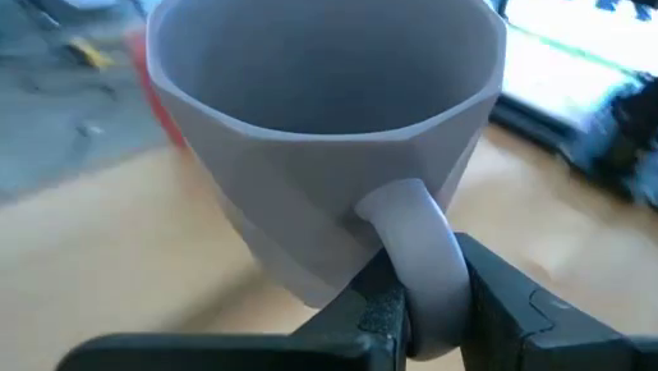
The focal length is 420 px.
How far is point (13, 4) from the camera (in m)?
2.226
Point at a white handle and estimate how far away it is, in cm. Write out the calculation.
Pixel: (401, 210)
Edges: (390, 183), (453, 347)
Size in the image = √((453 - 390)² + (347 - 183)²) = 176 px
True size ≈ 3.5 cm
Depth = focal length · true size / size in the image = 420 · 3.5 / 176 = 8.4 cm
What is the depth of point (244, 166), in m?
0.080
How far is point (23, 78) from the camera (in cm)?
206.7
